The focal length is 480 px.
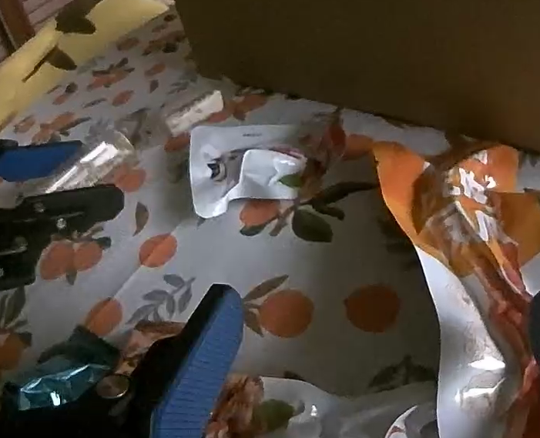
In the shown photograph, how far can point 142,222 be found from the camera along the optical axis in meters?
0.242

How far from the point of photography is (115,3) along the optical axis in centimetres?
61.5

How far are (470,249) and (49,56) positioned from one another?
2.215ft

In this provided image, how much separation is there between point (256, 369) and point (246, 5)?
190mm

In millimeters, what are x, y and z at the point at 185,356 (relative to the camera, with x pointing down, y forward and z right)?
(28, 93, -18)

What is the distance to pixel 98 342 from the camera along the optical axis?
0.191 meters

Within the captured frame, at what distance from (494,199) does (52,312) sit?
8.19 inches

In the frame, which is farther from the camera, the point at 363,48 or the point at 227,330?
the point at 363,48

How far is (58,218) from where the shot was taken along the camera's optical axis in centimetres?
20.5

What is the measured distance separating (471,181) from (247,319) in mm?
101

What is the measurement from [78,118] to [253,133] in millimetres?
187

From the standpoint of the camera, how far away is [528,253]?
0.491 feet

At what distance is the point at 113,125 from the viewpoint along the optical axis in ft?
1.073

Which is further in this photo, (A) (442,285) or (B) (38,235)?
(B) (38,235)

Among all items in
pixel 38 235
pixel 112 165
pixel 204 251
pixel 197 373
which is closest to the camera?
pixel 197 373

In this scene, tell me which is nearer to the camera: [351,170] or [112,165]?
[351,170]

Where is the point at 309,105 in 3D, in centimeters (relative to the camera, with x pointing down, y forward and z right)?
(-6.6, 27.1, 2.2)

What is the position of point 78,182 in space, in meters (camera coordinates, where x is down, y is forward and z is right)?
(-0.018, 0.262, -0.113)

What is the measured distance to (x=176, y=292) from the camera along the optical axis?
7.98 inches

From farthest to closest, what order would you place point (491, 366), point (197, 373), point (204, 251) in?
point (204, 251) → point (491, 366) → point (197, 373)

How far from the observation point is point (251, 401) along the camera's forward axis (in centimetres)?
14.1

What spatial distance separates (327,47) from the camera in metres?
0.231

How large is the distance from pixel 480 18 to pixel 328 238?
0.109m
